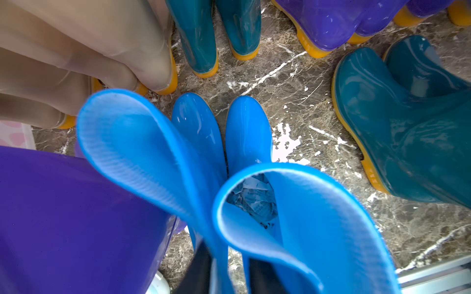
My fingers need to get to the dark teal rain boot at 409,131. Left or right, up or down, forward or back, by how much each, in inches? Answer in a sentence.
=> Seen from the gripper's frame, the fingertips reach the dark teal rain boot at 409,131 by moving 9.7 inches to the right, 0.1 inches up and 5.8 inches forward.
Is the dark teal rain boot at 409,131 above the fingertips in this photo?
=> Yes.
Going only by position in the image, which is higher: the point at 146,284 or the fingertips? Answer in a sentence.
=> The fingertips are higher in the image.
